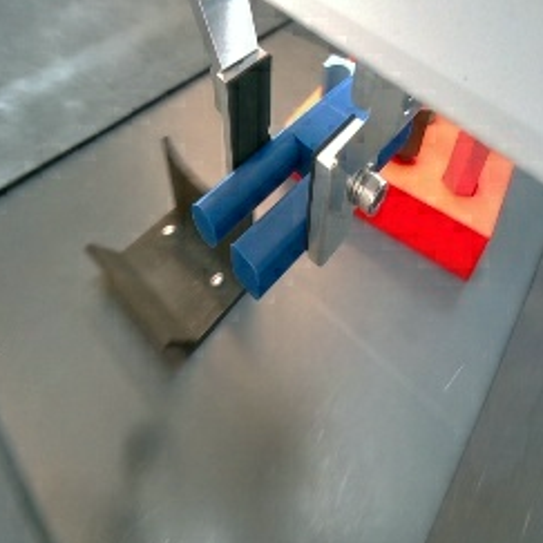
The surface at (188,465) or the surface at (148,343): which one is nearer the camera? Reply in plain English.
That would be the surface at (188,465).
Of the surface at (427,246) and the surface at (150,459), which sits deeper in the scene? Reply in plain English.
Looks like the surface at (427,246).
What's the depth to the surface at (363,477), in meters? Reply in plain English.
It's 0.260 m away.
